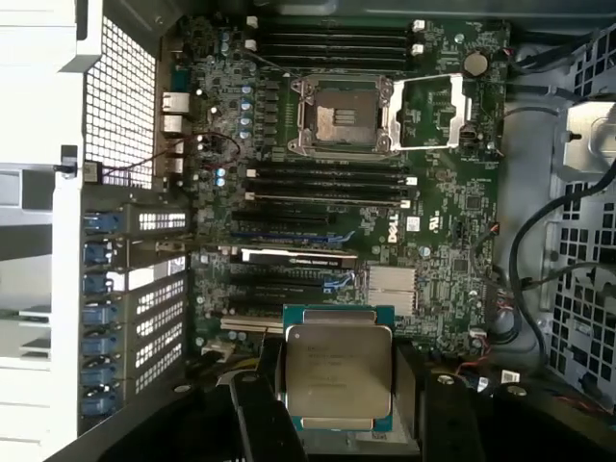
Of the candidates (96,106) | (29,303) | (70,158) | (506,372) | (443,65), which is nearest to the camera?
(70,158)

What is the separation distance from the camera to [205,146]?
1.173 ft

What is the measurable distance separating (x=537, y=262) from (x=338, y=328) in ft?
0.97

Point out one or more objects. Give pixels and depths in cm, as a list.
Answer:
- green motherboard [443, 222]: 35.3 cm
- cpu [340, 365]: 15.5 cm

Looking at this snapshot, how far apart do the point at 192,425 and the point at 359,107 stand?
310 mm

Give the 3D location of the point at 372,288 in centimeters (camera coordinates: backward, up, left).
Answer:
(-35.3, -4.9, -5.8)

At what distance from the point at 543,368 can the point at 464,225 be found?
15.6cm

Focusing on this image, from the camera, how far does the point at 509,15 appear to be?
33.3 centimetres

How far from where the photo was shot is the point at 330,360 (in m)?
0.15

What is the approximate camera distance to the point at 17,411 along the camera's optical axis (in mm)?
383

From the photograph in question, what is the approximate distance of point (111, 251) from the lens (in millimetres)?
256

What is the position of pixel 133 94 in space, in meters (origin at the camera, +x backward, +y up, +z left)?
(-0.289, 0.108, 0.135)

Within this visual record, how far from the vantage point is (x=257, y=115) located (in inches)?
14.00

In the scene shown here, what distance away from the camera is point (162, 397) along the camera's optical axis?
0.316ft

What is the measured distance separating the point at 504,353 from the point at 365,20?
1.107 feet

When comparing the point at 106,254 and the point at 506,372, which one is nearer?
the point at 106,254

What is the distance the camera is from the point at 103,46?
25.0cm

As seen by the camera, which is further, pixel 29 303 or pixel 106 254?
pixel 29 303
